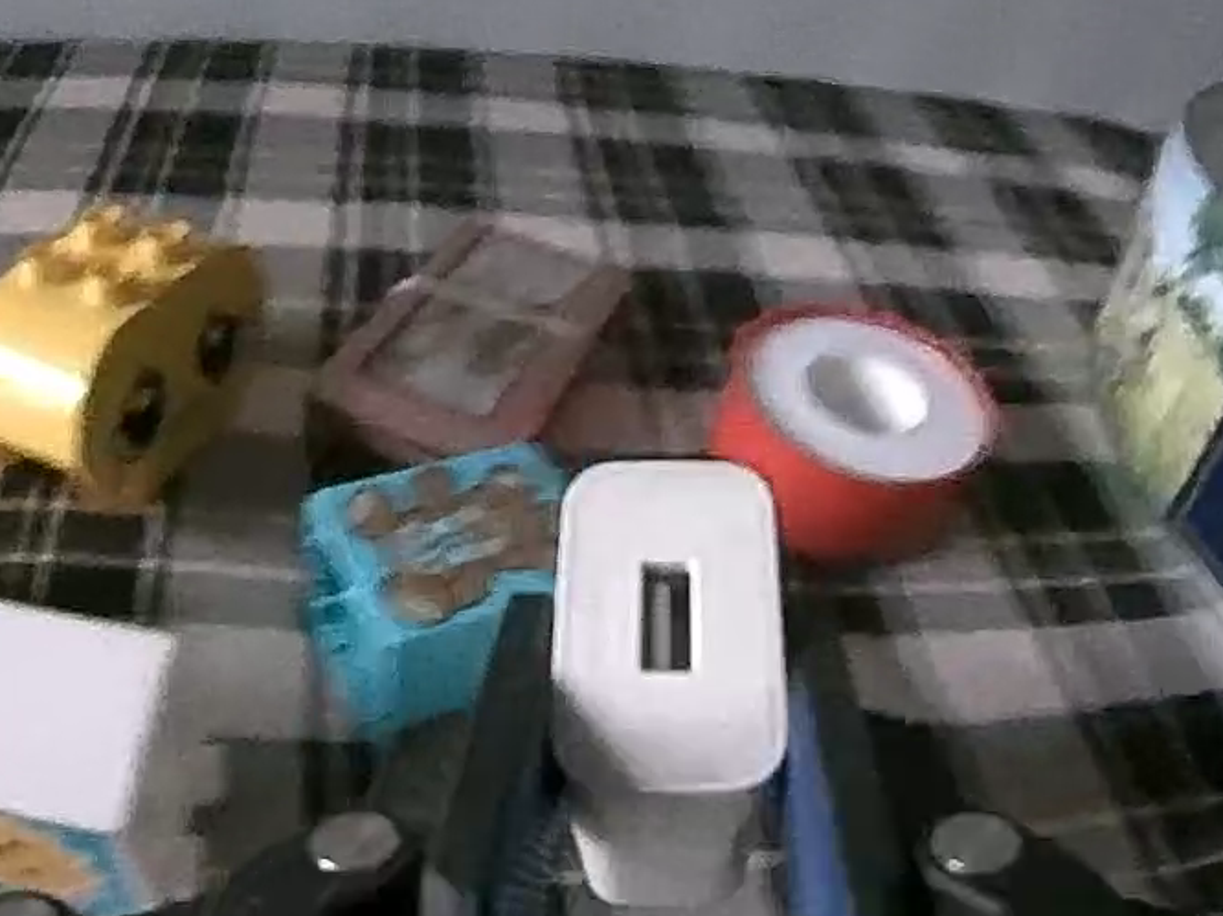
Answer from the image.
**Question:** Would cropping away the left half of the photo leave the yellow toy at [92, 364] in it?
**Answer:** no

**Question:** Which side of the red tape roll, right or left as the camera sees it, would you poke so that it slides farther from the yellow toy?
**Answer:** left

